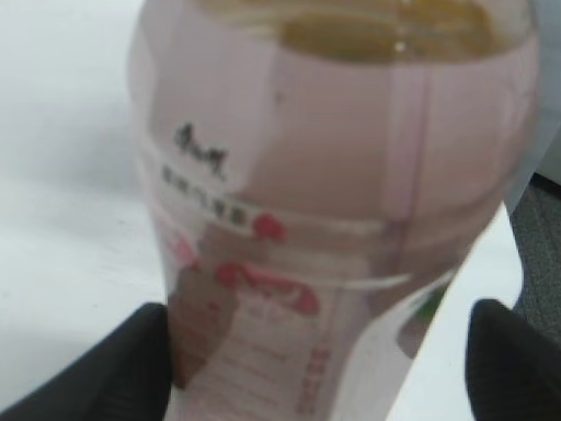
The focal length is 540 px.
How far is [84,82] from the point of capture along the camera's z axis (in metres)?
0.32

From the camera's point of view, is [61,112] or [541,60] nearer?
[61,112]

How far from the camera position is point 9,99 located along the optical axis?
0.31 metres

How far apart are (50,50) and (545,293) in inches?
35.12

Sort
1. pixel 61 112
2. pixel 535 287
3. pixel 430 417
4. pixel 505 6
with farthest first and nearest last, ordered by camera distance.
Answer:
pixel 535 287 → pixel 505 6 → pixel 61 112 → pixel 430 417

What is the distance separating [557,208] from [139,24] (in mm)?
986

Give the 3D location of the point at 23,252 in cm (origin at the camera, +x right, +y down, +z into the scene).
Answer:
(-10.8, 1.7, 23.6)

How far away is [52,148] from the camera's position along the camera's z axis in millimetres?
281

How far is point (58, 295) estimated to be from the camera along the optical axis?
0.22 metres

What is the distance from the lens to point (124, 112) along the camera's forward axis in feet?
1.00

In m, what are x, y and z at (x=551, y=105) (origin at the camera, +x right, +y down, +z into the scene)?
(0.287, -0.111, 0.555)

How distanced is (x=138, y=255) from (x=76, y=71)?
151 millimetres

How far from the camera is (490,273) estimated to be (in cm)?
24.6

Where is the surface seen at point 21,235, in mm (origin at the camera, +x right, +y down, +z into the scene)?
(-112, 10, 243)

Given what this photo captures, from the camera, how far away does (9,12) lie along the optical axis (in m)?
0.37

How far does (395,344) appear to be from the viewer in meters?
0.22

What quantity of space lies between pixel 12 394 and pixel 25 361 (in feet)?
0.04

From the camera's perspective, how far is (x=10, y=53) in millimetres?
338

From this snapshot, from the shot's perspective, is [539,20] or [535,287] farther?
[535,287]

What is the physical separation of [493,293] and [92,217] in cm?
18.3

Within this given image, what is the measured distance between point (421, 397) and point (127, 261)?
5.13 inches

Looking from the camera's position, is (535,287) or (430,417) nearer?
(430,417)

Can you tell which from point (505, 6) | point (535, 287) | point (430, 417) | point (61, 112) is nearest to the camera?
point (430, 417)
